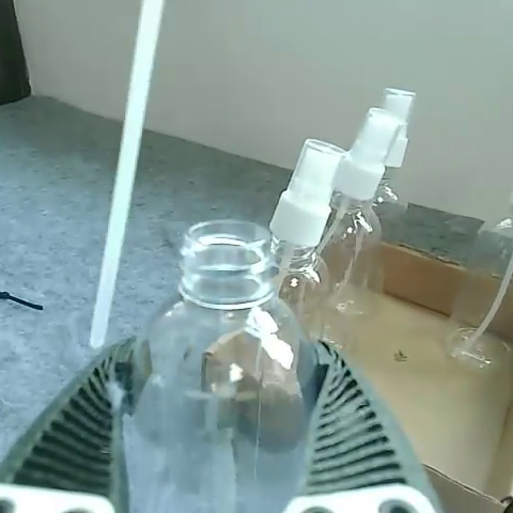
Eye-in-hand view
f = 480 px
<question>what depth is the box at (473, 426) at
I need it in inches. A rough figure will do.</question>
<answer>10 inches</answer>
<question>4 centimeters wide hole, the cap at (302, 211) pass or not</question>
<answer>yes</answer>
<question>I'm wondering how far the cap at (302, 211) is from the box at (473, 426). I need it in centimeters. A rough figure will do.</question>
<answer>16 centimeters</answer>
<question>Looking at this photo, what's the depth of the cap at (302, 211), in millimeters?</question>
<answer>196 millimeters</answer>
